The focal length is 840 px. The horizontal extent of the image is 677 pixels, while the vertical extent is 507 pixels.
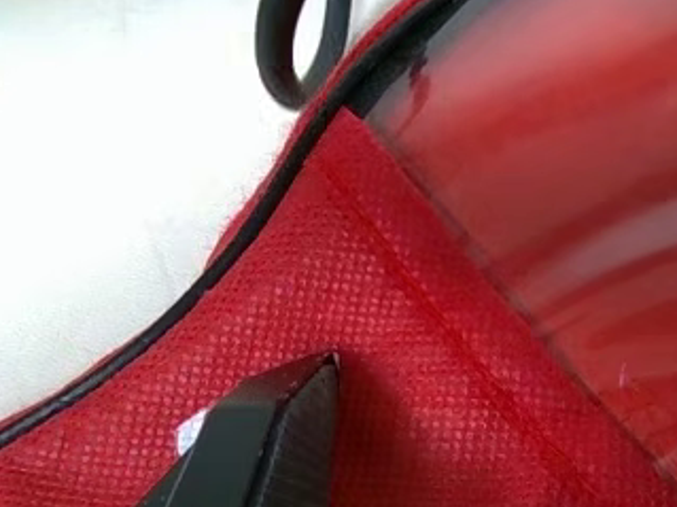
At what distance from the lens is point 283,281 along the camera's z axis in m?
0.115

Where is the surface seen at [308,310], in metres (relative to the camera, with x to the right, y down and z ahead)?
(-0.004, 0.008, 0.113)

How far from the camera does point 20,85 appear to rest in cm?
16.1

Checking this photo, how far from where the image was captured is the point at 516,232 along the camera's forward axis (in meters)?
0.114

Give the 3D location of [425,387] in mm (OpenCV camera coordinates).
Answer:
(11, 17, 107)

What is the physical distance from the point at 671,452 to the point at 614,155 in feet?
0.137

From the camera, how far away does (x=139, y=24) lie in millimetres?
163

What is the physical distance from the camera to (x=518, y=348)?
0.345ft

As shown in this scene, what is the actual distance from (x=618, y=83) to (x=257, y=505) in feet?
0.263

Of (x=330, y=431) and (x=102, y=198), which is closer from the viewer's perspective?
(x=330, y=431)

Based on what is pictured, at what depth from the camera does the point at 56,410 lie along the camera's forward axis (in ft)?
0.374

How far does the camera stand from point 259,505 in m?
0.071

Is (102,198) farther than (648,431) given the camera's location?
Yes

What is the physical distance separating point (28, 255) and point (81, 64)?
40 mm

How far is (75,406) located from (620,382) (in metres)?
0.071

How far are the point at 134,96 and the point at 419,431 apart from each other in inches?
3.29

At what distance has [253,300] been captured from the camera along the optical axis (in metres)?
0.115

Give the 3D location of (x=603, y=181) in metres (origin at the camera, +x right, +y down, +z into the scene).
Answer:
(0.037, -0.010, 0.113)

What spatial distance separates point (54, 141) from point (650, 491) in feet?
0.372

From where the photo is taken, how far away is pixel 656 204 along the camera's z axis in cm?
11.1
